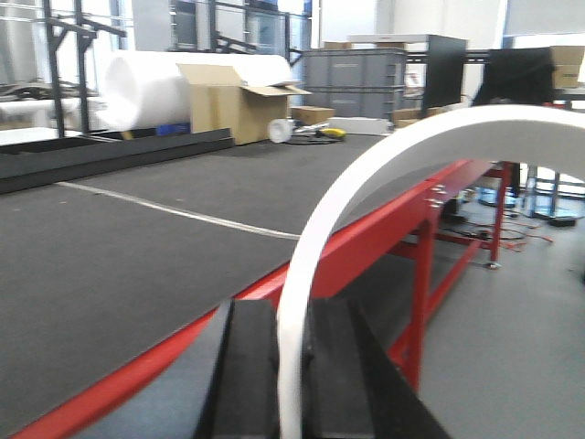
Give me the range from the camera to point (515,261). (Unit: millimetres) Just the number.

2455

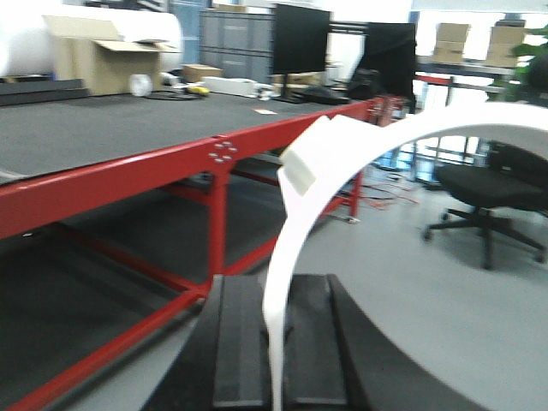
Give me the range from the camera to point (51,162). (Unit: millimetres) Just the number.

1125

